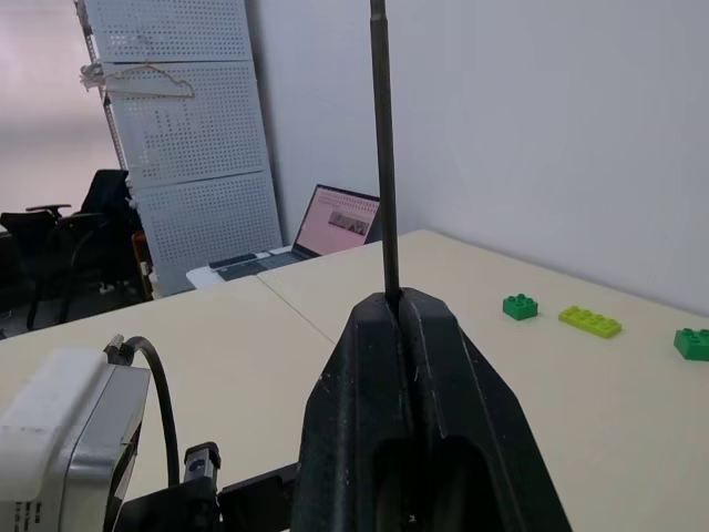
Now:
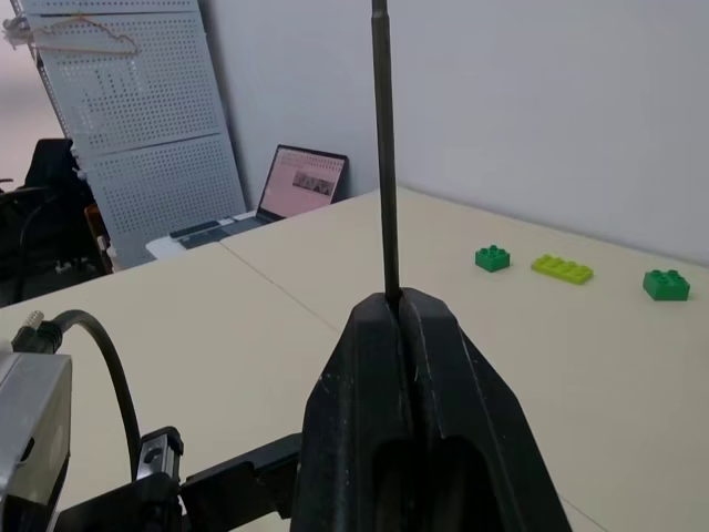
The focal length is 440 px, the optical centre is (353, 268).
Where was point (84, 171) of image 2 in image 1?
[136, 201]
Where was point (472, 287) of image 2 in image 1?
[498, 335]
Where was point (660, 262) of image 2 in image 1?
[694, 320]
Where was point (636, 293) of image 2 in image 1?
[667, 351]
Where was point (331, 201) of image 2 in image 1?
[365, 241]
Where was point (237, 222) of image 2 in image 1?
[273, 256]
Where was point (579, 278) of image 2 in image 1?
[607, 332]
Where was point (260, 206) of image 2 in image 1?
[296, 242]
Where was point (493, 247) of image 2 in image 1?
[521, 296]
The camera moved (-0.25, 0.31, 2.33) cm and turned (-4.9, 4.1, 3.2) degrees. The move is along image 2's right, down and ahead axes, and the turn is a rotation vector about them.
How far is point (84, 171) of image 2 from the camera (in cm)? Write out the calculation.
Match in image 1: (136, 201)
Lens distortion: small
With the camera's turn undone = (136, 201) rotated by (4.9, -4.1, -3.2) degrees = (87, 172)
Parallax in x = 87 - 84 = 3 px, too small to triangulate
Depth ≈ 140.4 cm
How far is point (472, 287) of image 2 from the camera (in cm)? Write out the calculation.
Match in image 1: (498, 335)
Lens distortion: small
With the camera's turn undone = (498, 335) rotated by (4.9, -4.1, -3.2) degrees = (465, 289)
Parallax in x = 465 - 472 = -7 px, too small to triangulate
Depth ≈ 53.0 cm
